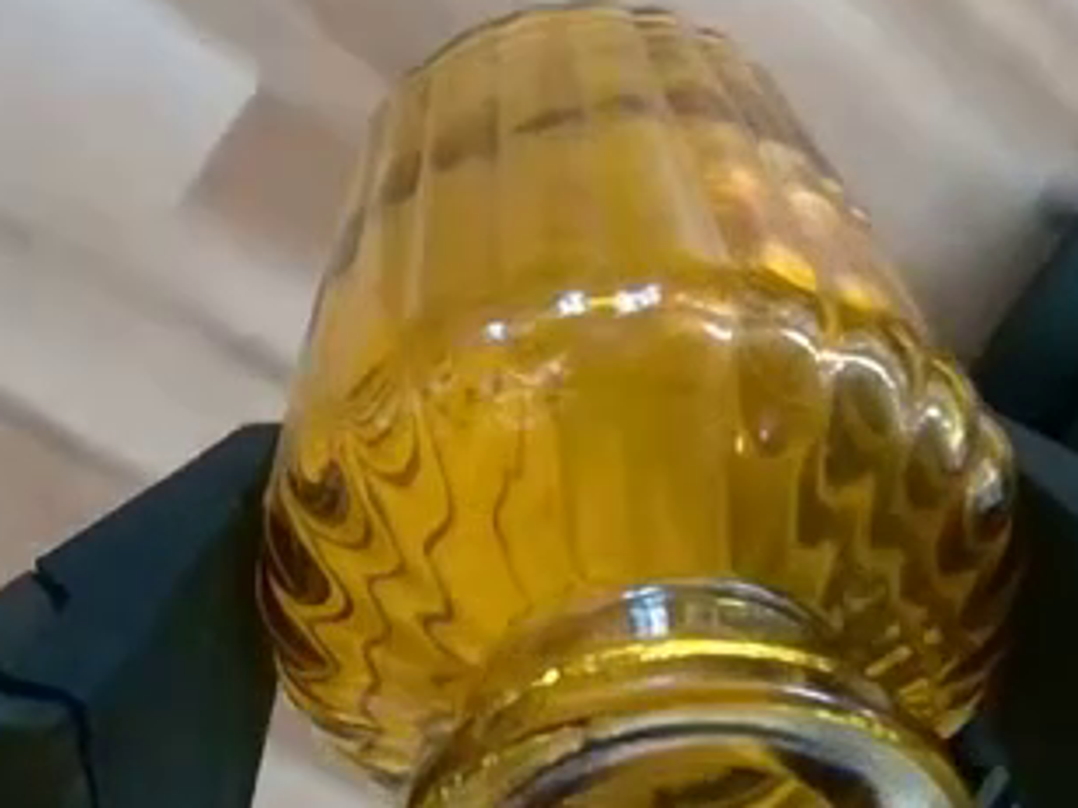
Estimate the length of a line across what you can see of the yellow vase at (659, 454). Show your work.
Real span ≈ 5.3 cm
Edges: (278, 454), (1013, 454)
Span in the image = 1013 - 278 = 735 px
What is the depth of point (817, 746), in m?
0.07
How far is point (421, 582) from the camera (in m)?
0.08
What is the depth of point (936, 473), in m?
0.08
